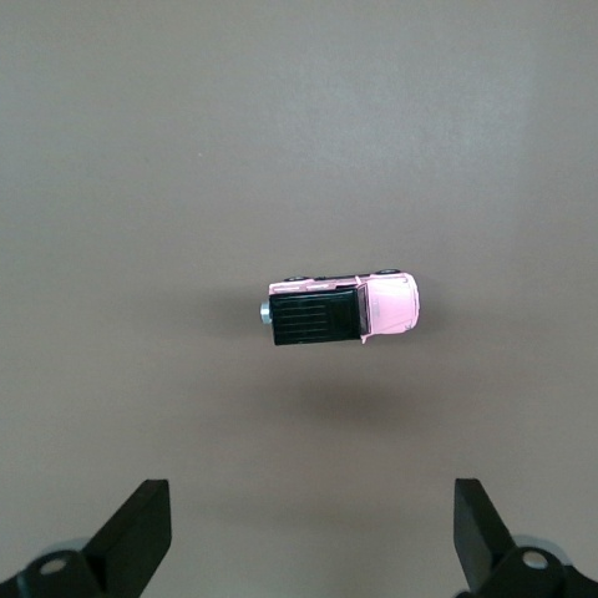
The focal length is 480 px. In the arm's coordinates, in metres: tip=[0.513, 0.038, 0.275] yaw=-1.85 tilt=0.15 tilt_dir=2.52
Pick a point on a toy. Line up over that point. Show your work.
Toy: at (358, 305)
Going straight down, the gripper lands at: (345, 317)
Gap right in the image ≈ 0.010 m
Gap up in the image ≈ 0.010 m
Image right, in the arm's axes = (cos(yaw), sin(yaw)) = (cos(-1.85), sin(-1.85)) = (-0.276, -0.961)
Image up, in the arm's axes = (-sin(yaw), cos(yaw)) = (0.961, -0.276)
Move = gap right · image right + gap up · image up = 0.010 · (-0.276, -0.961) + 0.010 · (0.961, -0.276) = (0.007, -0.012) m
Target = tip + move = (0.513, 0.038) + (0.007, -0.012) = (0.520, 0.026) m
Distance to move = √(0.007² + (-0.012)²) = 0.014 m
Lined up before the move (within 0.02 m)? 0.014 < 0.02, so yes
